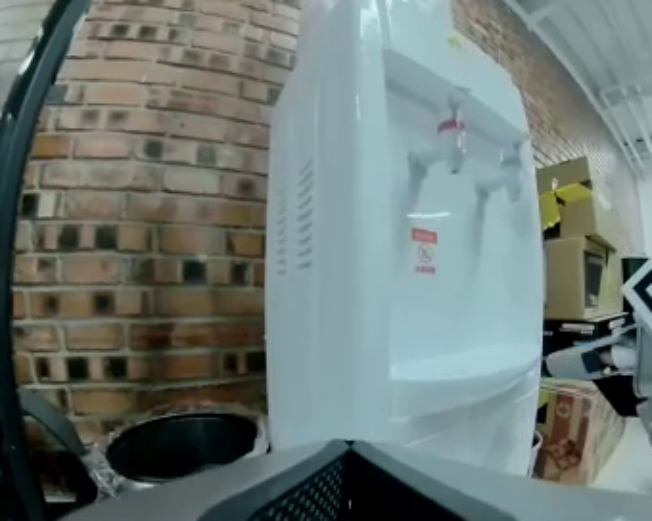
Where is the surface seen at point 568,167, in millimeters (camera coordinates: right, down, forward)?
(678, -287, 661)

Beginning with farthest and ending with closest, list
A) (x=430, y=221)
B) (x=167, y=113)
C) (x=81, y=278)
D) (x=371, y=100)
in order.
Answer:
(x=167, y=113), (x=81, y=278), (x=430, y=221), (x=371, y=100)

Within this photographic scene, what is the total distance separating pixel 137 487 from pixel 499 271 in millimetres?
506

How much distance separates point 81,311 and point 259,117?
53.4 centimetres

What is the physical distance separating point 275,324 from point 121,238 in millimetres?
350

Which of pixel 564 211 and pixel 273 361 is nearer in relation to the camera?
pixel 273 361

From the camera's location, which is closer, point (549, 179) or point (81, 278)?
point (81, 278)

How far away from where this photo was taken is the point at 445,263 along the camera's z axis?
0.915ft

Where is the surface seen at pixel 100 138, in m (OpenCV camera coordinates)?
(-0.439, -0.249, 0.480)

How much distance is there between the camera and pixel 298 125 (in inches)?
13.61

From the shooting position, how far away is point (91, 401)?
0.415 meters

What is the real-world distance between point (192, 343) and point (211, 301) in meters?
0.089

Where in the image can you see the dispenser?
(394, 196)

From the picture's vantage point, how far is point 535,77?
1416 millimetres

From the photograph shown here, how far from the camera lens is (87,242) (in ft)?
1.493

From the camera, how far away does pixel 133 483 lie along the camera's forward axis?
0.244 metres

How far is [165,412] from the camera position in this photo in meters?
0.446

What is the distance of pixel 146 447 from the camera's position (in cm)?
38.5
